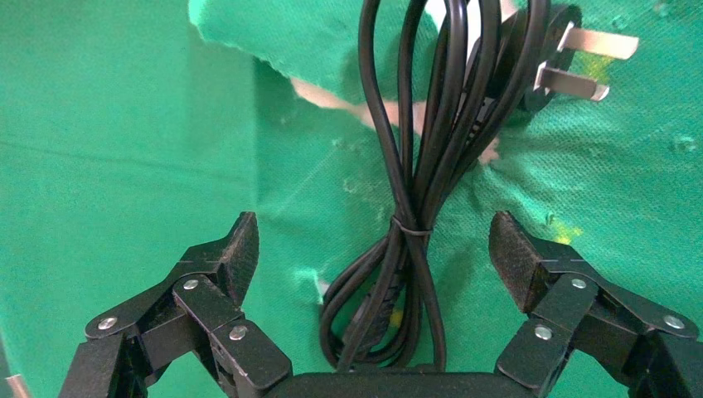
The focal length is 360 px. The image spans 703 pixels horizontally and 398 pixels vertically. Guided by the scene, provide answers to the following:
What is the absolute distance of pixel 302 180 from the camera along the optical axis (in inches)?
8.24

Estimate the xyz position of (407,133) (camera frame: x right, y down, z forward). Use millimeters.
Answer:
(23, -30, 154)

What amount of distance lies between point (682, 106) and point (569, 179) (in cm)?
4.9

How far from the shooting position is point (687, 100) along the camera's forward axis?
0.14m

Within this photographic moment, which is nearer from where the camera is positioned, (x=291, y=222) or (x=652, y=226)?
(x=652, y=226)

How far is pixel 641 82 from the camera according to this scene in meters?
0.15

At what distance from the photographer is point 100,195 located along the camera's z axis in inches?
10.67

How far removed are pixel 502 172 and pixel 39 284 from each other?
388 mm

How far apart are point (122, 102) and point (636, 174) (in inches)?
11.81

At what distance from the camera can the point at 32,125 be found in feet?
0.90

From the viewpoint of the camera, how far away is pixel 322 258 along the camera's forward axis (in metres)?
0.21

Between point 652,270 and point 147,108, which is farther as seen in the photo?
point 147,108

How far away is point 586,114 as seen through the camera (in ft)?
0.51

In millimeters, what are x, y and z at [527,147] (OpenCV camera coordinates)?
(80, -26, 164)

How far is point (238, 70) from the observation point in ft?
0.71

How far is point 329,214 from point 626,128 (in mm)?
146
